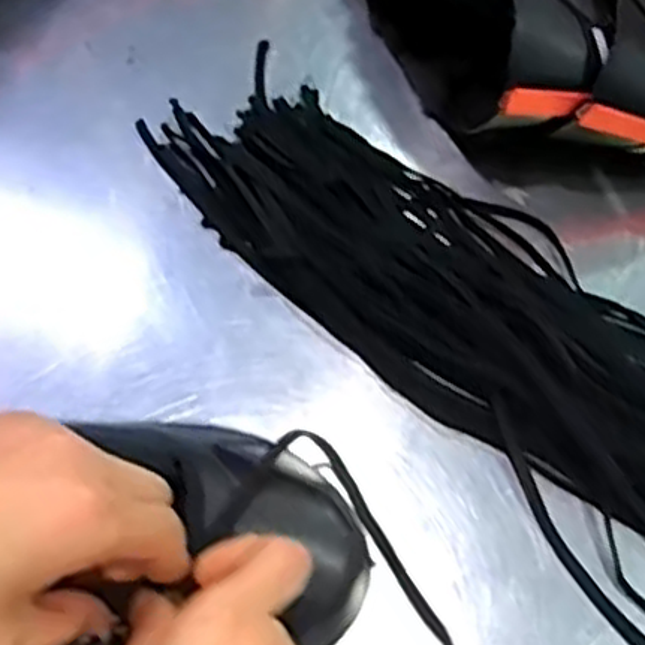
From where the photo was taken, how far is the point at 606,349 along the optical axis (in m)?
0.429

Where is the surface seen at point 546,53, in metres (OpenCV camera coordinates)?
(0.106, -0.128, 0.428)

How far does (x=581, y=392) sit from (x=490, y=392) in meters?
0.041

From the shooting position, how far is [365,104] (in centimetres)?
52.3

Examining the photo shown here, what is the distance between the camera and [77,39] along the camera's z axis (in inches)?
21.53

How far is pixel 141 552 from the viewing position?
0.318m

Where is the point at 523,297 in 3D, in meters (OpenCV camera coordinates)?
(0.096, -0.012, 0.437)

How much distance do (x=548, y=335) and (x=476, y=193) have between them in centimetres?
10.0

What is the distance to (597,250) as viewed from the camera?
477 mm

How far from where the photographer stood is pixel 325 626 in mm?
387

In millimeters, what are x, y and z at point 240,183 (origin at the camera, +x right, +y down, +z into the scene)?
(-43, -73, 484)

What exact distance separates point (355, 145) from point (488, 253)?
0.331ft

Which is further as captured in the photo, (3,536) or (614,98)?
(614,98)

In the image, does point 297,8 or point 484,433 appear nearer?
point 484,433

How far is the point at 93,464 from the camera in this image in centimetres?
31.0

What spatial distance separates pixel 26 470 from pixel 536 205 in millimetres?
302

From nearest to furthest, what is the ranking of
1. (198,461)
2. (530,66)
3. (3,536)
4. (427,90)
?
1. (3,536)
2. (198,461)
3. (530,66)
4. (427,90)

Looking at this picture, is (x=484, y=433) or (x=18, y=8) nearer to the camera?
(x=484, y=433)

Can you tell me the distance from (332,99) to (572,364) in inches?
8.11

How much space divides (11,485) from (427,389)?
20.9 cm

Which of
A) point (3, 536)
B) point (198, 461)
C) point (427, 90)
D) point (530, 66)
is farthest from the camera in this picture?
point (427, 90)

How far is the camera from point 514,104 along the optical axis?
443 mm

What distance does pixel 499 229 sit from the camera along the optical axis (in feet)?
1.579
